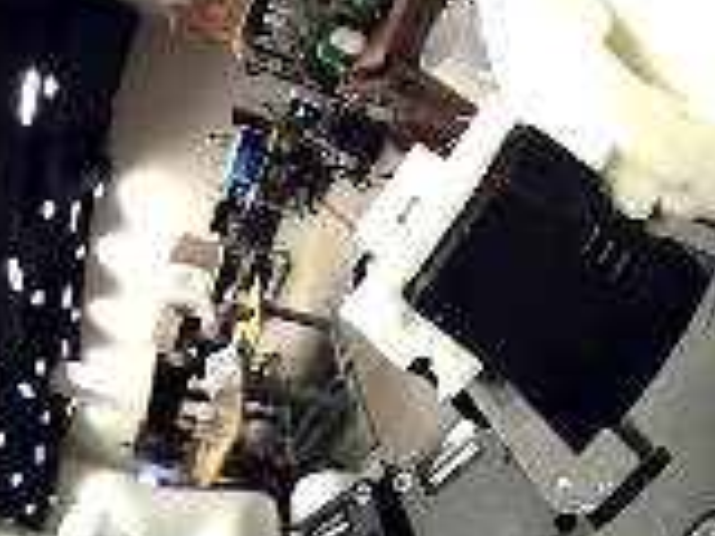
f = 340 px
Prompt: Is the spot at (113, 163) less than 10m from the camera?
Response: Yes

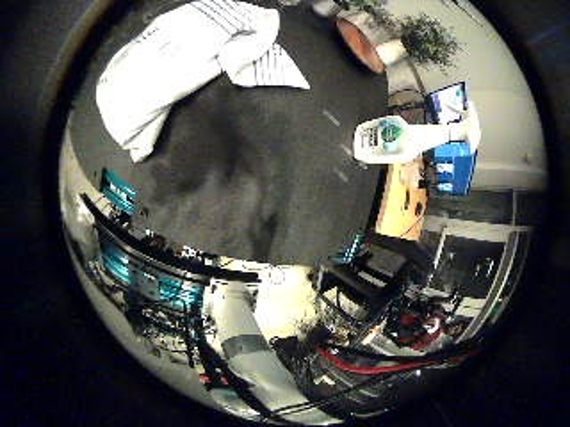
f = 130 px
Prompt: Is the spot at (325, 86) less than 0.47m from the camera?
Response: Yes

